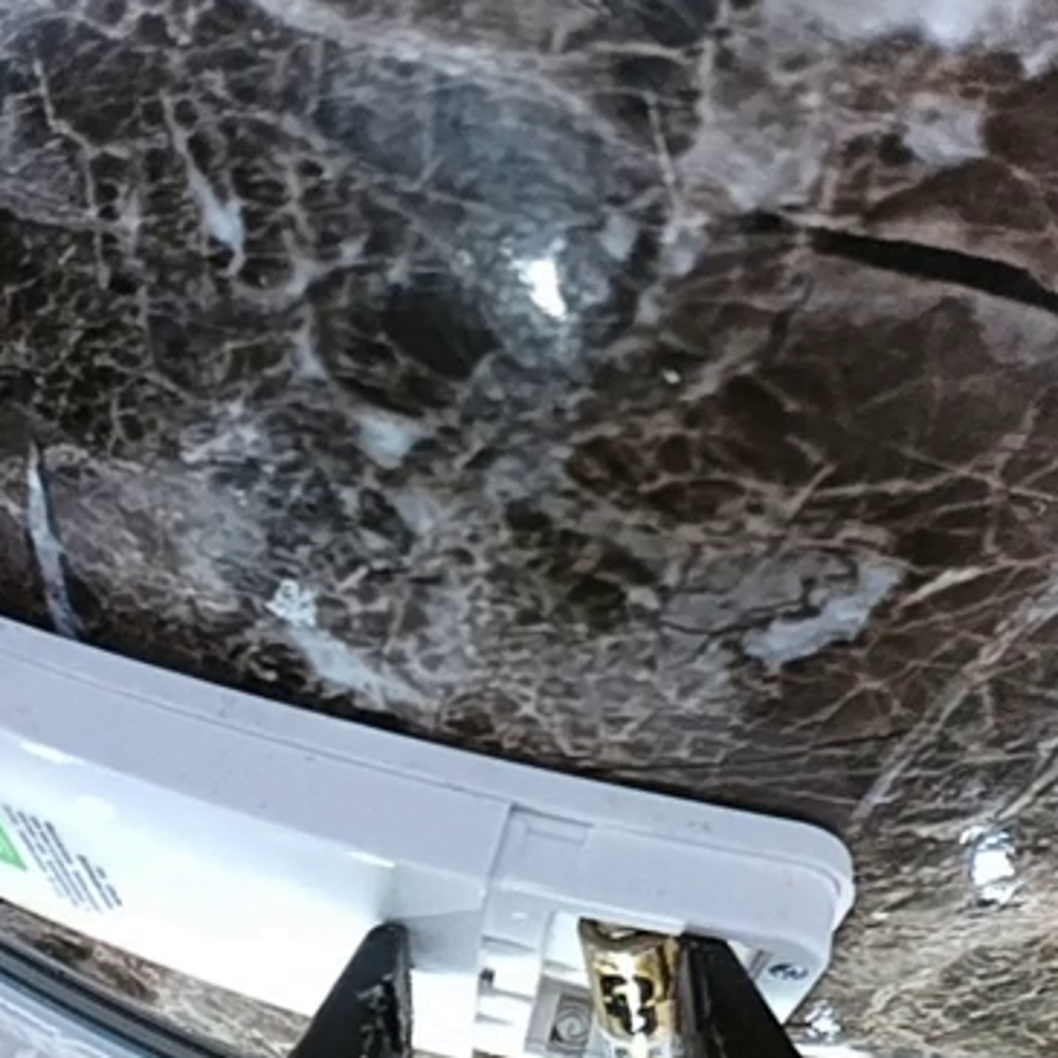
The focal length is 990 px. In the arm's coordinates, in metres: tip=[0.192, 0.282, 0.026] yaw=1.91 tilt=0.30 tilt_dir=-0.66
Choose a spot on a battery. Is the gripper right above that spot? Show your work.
Battery: pixel (627, 963)
Going straight down, the gripper lands at: (544, 955)
Gap right in the image ~ 0.009 m
Gap up in the image ~ 0.001 m
Image right, in the arm's axes = (cos(yaw), sin(yaw)) = (cos(1.91), sin(1.91)) = (-0.333, 0.943)
Image up, in the arm's axes = (-sin(yaw), cos(yaw)) = (-0.943, -0.333)
Move = gap right * image right + gap up * image up = 0.009 * (-0.333, 0.943) + 0.001 * (-0.943, -0.333) = (-0.004, 0.008) m
Goal = tip + move = (0.192, 0.282) + (-0.004, 0.008) = (0.188, 0.290) m
Distance to move = sqrt((-0.004)**2 + 0.008**2) = 0.009 m
Lined up (within 0.02 m)? 0.009 < 0.02, so yes
